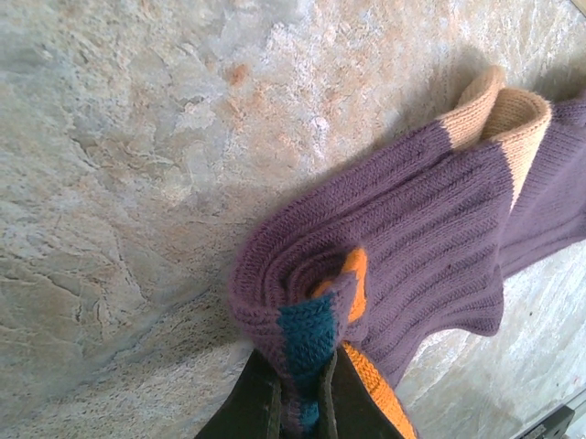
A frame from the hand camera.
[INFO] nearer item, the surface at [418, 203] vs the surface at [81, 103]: the surface at [81, 103]
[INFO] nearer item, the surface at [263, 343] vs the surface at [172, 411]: the surface at [263, 343]
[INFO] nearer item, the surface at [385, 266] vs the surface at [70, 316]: the surface at [70, 316]
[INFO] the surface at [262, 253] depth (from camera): 9.3 cm
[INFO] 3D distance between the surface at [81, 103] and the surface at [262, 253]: 5.1 cm
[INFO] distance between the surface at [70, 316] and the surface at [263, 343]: 4.1 cm
